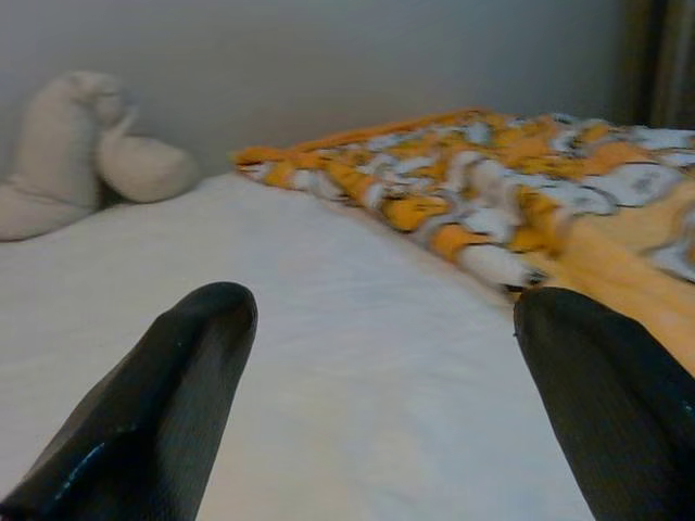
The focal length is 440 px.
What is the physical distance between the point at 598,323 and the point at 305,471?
0.908 ft

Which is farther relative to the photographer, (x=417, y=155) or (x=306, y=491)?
(x=417, y=155)

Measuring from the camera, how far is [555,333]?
0.285ft

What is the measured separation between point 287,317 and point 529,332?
41.2cm

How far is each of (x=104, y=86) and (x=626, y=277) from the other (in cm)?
104.8

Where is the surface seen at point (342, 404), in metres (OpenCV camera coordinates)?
(-0.009, 0.114, 0.360)

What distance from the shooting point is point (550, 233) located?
45.4cm

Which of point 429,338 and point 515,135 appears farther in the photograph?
point 515,135

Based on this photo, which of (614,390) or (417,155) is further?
(417,155)

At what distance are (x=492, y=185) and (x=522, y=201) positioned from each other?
0.10 meters

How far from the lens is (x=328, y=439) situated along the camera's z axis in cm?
33.0

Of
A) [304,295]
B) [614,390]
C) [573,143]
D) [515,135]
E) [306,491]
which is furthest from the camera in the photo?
[515,135]

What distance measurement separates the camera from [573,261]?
1.337ft

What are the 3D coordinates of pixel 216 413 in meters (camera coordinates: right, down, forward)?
(-0.026, 0.028, 0.083)

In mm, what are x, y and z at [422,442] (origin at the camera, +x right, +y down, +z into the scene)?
(49, 126, 315)

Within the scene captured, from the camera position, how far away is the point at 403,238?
62.2 centimetres

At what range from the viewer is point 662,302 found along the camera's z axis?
33.2 cm

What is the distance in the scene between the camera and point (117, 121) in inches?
38.92

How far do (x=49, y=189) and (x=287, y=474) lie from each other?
3.132 ft

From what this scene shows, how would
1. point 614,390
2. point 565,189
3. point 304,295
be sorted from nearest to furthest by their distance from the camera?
1. point 614,390
2. point 304,295
3. point 565,189

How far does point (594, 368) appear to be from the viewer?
73mm

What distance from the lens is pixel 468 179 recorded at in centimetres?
71.8
